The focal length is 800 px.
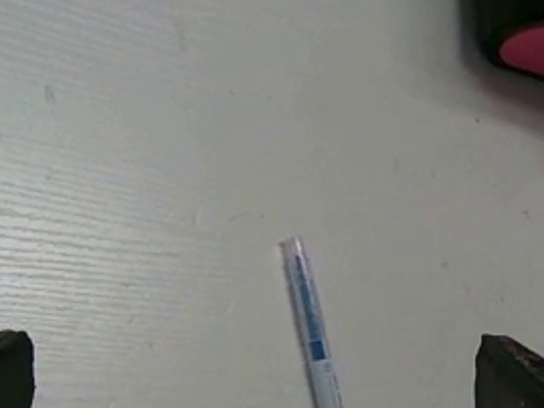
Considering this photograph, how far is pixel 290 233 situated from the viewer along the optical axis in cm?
34.5

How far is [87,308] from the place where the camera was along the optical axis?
0.289 meters

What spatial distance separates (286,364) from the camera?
0.327 meters

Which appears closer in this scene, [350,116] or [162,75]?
[162,75]

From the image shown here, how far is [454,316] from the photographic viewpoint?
1.256ft

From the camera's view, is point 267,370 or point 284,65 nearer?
point 267,370

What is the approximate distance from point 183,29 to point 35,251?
116mm

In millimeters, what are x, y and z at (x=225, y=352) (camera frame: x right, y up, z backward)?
(-18, -60, -314)

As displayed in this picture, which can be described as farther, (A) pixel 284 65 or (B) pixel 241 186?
(A) pixel 284 65

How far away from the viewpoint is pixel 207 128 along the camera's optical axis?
0.335 m

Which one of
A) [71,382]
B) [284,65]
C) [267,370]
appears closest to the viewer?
[71,382]

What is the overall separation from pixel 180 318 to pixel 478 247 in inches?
6.72

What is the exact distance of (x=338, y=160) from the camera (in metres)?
0.368

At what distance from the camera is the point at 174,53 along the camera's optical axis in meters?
0.335

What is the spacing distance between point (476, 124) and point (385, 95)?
6.2cm

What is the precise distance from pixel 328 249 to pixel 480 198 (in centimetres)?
10.4

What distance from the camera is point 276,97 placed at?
0.358 metres

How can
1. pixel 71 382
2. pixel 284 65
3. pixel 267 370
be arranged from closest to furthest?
pixel 71 382 → pixel 267 370 → pixel 284 65

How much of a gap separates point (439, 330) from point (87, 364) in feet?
0.567

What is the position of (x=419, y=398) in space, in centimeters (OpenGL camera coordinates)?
(6.8, -9.0, -36.0)

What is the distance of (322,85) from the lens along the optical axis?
1.225 feet

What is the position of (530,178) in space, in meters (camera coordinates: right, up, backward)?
(0.142, 0.013, -0.436)

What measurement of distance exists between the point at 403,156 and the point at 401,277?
61 mm
